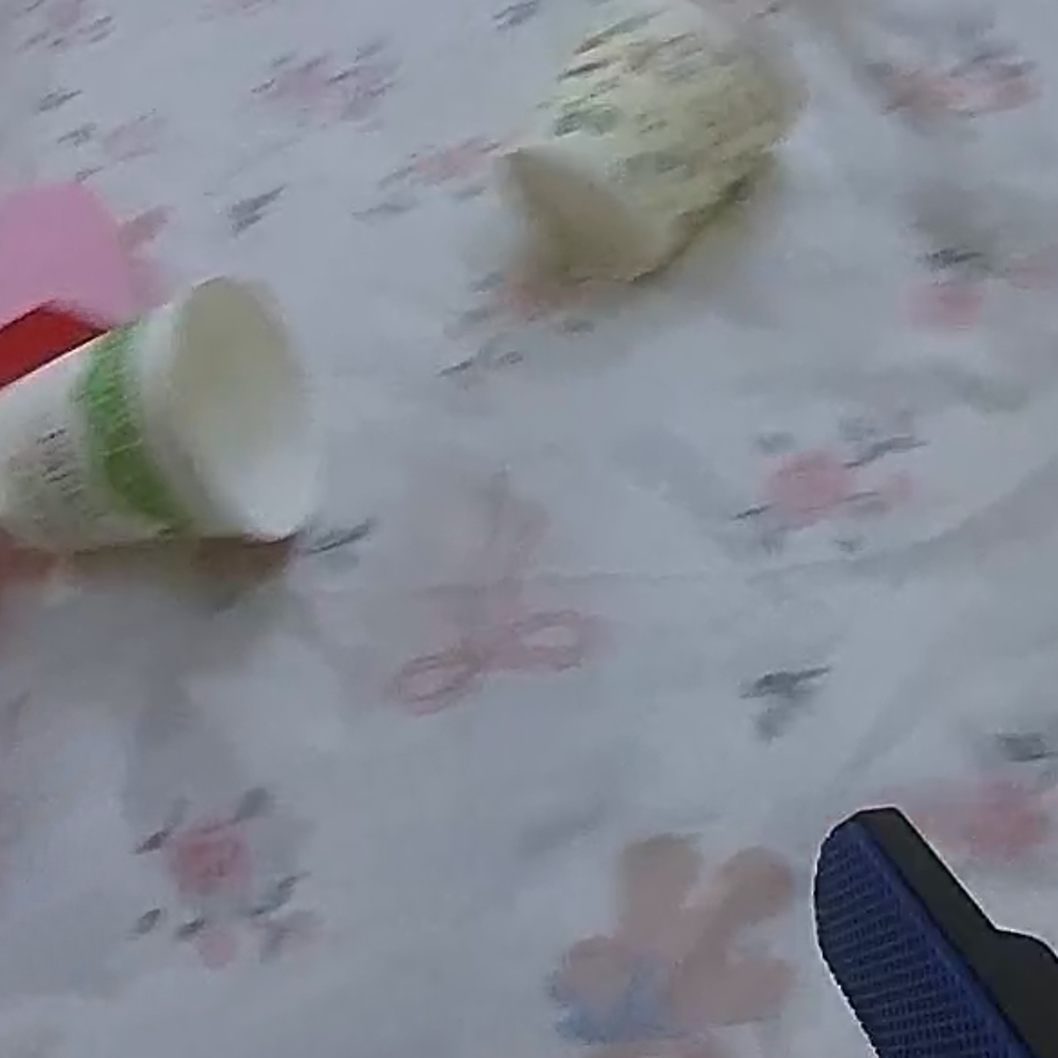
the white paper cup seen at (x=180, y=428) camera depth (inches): 10.6
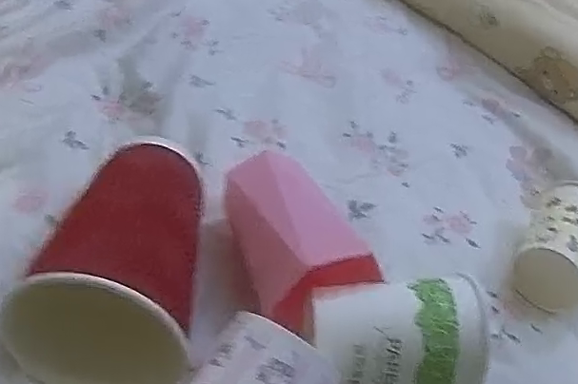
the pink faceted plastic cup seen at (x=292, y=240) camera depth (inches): 11.2
